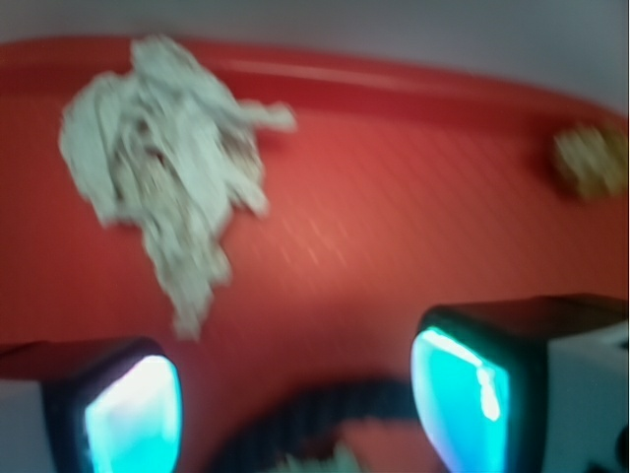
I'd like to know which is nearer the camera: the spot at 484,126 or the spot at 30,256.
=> Of the spot at 484,126 and the spot at 30,256, the lower depth value goes to the spot at 30,256.
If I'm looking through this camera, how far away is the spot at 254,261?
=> The spot at 254,261 has a depth from the camera of 13.2 centimetres.
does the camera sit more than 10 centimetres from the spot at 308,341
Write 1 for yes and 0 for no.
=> 1
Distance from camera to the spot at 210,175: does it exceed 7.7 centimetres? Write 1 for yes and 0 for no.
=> 1
